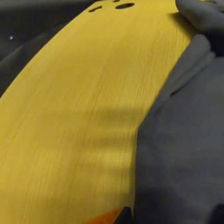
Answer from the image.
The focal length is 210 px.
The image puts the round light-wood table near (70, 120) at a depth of twenty-three centimetres.
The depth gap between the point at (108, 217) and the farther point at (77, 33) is thirty centimetres.
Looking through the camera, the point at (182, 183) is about fourteen centimetres away.
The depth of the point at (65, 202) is sixteen centimetres.
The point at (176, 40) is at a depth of twenty-eight centimetres.
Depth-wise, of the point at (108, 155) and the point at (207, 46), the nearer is the point at (108, 155).
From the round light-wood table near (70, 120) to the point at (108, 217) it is thirteen centimetres.
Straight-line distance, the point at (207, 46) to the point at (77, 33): twenty-nine centimetres.
